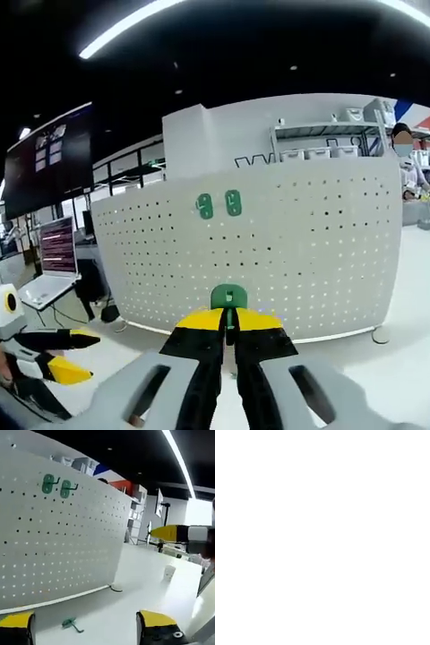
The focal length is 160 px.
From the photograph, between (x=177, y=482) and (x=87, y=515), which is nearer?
(x=87, y=515)

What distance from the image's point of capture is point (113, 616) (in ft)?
1.327

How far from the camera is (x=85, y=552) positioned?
45.8cm

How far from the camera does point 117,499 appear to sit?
20.64 inches

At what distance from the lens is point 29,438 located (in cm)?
220.1

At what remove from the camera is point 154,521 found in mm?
5358

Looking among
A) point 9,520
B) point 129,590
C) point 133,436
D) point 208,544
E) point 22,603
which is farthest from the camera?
point 133,436

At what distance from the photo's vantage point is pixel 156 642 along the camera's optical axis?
0.071 meters

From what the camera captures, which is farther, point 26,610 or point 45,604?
point 45,604

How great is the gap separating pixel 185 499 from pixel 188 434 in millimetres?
3504

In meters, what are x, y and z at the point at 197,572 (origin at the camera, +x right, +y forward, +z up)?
(0.870, 1.269, -0.315)

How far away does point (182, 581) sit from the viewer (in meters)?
0.904

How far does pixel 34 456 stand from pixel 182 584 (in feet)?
3.081

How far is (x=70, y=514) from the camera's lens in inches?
14.93

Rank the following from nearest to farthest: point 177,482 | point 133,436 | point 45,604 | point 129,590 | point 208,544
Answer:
point 208,544 → point 45,604 → point 129,590 → point 133,436 → point 177,482

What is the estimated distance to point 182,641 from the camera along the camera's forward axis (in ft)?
0.217

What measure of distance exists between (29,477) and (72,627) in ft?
1.152

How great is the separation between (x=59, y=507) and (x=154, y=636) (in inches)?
13.07

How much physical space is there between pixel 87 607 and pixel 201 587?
2.526 feet

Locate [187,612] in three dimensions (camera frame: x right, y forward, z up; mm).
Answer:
(321, 493, -281)

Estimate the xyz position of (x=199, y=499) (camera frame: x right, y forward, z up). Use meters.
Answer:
(3.468, 4.932, 1.417)

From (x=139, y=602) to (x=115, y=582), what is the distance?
0.176m

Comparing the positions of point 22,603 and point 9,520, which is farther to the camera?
point 22,603
